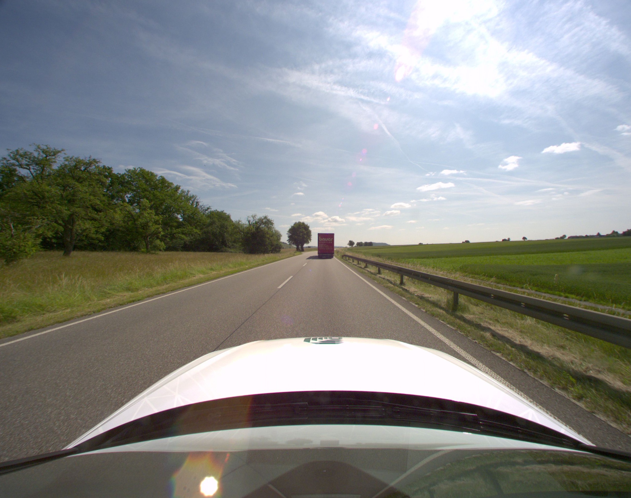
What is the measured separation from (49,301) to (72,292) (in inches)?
31.4

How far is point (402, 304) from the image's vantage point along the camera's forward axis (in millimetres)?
6296

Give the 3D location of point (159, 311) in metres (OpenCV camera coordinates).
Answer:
(-4.17, 1.63, 6.13)

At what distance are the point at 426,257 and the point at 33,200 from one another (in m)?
53.6

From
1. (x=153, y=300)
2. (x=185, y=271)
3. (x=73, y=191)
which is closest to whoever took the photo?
(x=153, y=300)

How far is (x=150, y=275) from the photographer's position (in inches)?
495

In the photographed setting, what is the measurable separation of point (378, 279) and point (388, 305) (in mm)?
5162

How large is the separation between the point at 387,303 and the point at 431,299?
1240 millimetres

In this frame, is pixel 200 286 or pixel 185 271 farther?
pixel 185 271

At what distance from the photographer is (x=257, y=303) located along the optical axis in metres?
6.72

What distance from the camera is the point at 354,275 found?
13.4 metres

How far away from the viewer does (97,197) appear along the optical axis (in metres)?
26.5

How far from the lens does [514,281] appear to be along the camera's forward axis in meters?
17.9

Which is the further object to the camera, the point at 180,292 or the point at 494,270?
the point at 494,270

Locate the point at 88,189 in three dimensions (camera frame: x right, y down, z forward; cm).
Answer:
(-2563, -633, 2616)

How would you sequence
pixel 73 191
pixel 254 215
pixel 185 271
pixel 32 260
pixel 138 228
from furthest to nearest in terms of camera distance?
1. pixel 254 215
2. pixel 138 228
3. pixel 73 191
4. pixel 32 260
5. pixel 185 271

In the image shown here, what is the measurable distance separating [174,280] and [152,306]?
6.55 meters

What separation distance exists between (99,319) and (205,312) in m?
2.31

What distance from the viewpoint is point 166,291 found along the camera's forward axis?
9110 millimetres

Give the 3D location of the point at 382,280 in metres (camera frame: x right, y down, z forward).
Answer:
(2.84, 1.46, 10.76)

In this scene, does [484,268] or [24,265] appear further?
[484,268]

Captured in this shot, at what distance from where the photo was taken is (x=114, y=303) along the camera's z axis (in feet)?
22.9

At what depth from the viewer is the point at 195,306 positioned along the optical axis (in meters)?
6.52
